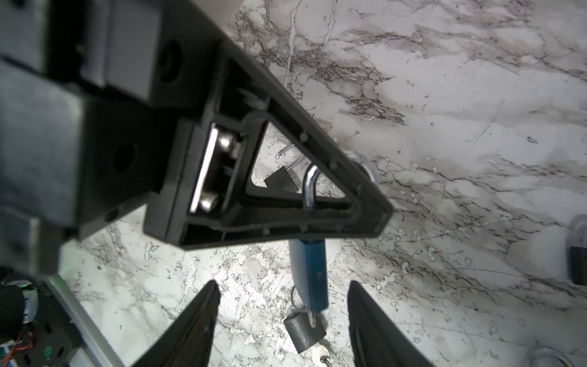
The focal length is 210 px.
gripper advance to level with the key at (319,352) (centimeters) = 3.9
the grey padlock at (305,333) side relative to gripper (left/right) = right
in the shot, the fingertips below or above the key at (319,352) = above
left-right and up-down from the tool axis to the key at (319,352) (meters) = 0.034 right, 0.137 down
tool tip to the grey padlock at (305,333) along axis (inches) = 1.8
